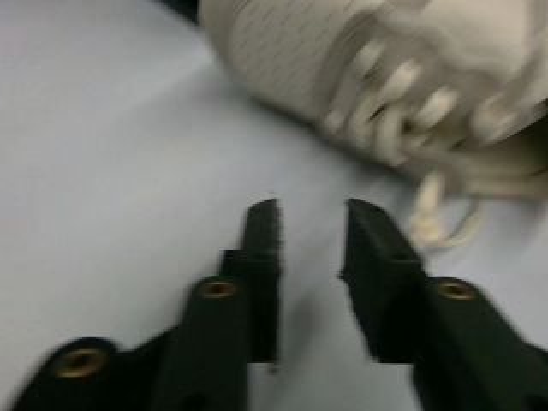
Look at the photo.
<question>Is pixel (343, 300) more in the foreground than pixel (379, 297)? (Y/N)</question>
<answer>N</answer>
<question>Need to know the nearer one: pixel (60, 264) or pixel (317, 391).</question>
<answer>pixel (317, 391)</answer>
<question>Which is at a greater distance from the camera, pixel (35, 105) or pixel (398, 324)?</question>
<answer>pixel (35, 105)</answer>
